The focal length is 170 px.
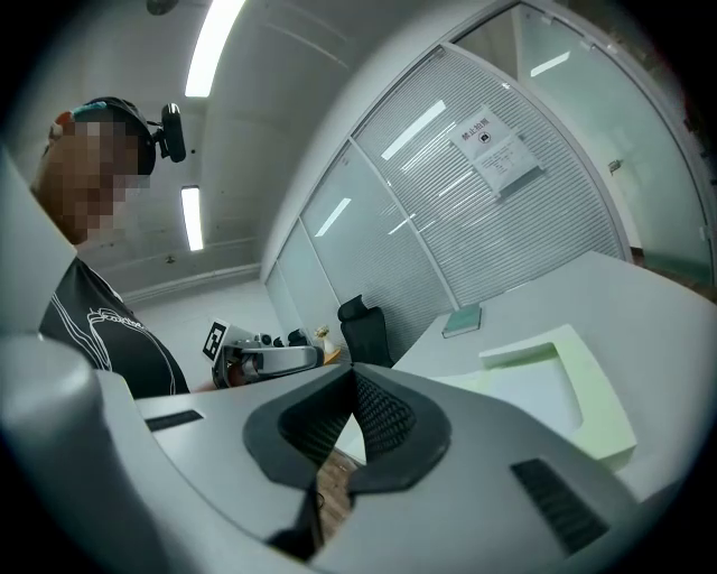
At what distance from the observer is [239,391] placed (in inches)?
2.50

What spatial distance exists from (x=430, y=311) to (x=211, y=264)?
4.25 meters

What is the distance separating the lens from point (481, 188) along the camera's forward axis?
0.78m

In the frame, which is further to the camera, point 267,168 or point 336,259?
point 267,168

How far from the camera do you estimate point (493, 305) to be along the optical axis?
72.8cm

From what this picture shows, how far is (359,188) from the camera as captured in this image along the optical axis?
4.440 feet

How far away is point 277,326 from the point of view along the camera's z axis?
3.35 meters

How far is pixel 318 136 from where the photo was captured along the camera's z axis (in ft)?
4.92

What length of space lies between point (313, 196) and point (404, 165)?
1131 millimetres

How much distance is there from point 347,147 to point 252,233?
10.128ft

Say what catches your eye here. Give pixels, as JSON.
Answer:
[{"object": "folder", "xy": [589, 392]}]

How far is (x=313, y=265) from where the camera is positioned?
6.724 ft

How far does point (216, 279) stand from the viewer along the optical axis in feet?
9.79

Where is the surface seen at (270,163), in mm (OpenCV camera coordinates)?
(-1367, -1898, 2199)

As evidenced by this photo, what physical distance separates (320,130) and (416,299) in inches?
78.12

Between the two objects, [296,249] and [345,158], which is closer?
[345,158]

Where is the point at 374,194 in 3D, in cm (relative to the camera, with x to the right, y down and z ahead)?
(14.6, -70.4, 126.4)

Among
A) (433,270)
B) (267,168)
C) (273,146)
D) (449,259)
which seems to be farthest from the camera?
(267,168)
